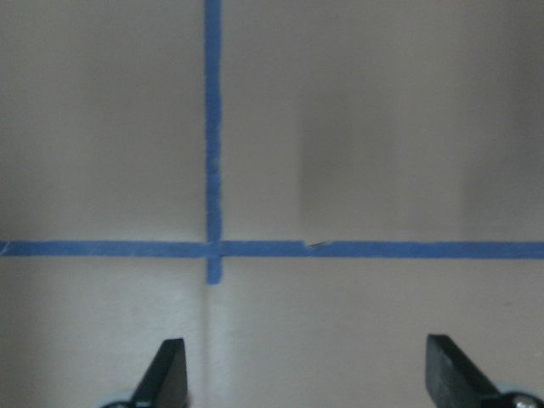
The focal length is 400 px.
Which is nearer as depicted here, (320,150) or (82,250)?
(320,150)

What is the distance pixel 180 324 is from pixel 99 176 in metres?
0.105

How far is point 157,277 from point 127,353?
2.18 inches

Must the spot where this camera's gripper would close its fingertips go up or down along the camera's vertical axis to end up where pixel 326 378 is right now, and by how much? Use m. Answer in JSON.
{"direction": "down", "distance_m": 0.050}

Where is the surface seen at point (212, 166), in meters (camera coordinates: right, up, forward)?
(-0.037, 0.023, 0.236)

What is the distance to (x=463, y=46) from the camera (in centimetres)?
21.5

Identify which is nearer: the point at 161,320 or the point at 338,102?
the point at 338,102

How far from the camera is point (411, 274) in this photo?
231 mm

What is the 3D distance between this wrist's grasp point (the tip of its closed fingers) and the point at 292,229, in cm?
8.6

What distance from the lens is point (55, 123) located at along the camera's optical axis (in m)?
0.243

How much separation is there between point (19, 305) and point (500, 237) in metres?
0.302

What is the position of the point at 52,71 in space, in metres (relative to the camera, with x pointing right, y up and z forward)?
(-0.135, 0.081, 0.240)

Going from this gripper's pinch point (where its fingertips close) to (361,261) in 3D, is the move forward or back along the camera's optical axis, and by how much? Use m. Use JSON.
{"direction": "forward", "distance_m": 0.073}

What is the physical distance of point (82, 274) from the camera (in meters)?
0.252

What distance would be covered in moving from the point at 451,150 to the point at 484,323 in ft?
0.337

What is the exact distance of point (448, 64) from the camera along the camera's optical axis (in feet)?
0.712

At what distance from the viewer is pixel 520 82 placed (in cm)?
21.4

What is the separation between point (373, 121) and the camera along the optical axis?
0.736 ft

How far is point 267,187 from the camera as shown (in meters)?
0.234

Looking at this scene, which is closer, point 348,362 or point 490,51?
point 490,51

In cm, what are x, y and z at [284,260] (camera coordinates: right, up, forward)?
(0.6, -3.4, 23.8)

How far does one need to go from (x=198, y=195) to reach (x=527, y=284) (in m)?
0.198

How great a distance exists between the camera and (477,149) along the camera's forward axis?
22.0 cm

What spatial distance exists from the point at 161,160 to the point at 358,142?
0.117 meters

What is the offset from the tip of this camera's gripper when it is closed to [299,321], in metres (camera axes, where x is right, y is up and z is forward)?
(0.004, -0.014, 0.081)
